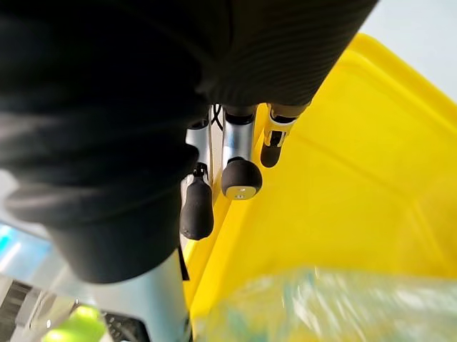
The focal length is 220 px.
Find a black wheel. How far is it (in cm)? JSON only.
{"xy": [270, 153], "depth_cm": 14.6}
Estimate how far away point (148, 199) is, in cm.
5.6
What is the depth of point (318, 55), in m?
0.060
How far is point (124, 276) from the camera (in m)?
0.061
